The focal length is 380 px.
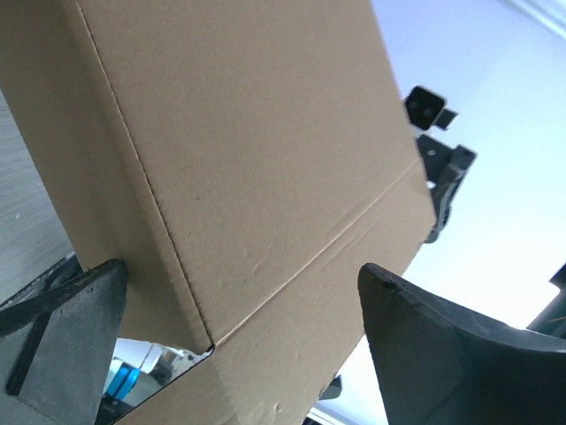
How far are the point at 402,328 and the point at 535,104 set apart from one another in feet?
2.874

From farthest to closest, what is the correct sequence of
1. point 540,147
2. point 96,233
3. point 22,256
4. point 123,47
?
point 540,147, point 22,256, point 96,233, point 123,47

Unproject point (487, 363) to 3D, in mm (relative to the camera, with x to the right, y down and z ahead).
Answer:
(36, 27, 71)

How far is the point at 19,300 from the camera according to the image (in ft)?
1.346

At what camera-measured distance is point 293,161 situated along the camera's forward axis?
0.179 m

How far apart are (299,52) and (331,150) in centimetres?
5.3

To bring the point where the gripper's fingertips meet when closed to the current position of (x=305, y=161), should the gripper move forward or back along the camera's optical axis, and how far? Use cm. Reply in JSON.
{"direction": "forward", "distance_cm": 3.9}

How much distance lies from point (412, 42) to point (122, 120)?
788 mm

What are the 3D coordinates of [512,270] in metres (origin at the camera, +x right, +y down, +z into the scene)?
(0.520, 0.132, 0.914)

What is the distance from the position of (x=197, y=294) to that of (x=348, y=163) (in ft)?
0.429

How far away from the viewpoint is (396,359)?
0.365 feet

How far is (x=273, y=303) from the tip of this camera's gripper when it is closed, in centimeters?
2.4

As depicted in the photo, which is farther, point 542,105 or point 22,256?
point 542,105

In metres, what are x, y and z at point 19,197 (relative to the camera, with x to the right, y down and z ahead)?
(-0.223, -0.012, 0.303)

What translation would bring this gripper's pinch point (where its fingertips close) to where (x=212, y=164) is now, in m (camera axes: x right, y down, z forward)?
(-0.010, -0.037, -0.008)

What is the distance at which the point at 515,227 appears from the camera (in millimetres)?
884

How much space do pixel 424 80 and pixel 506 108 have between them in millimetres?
176

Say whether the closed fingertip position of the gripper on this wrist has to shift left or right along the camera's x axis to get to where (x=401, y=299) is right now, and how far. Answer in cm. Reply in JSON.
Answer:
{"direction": "right", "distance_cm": 4.8}

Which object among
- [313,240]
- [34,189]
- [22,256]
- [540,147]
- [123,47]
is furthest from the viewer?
[540,147]

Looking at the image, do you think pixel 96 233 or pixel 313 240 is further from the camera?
pixel 313 240

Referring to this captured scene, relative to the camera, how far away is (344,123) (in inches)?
8.90

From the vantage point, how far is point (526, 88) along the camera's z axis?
797 mm

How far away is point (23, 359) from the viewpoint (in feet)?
0.240

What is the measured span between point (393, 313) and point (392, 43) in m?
0.775

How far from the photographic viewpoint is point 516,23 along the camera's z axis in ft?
2.500

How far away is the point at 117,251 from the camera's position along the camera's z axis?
13.2 cm

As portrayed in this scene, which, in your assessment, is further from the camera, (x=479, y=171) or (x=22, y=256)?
(x=479, y=171)
